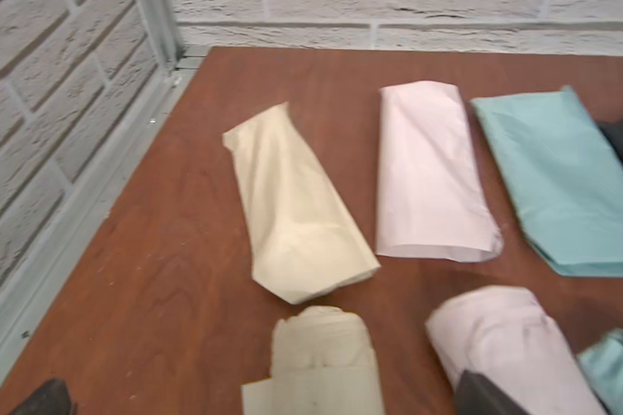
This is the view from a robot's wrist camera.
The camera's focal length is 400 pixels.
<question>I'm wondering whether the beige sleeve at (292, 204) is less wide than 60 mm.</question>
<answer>no</answer>
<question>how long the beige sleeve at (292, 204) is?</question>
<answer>163 mm</answer>
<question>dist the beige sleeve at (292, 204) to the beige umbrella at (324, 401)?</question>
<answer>134 mm</answer>
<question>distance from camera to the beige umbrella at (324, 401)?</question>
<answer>205 mm</answer>
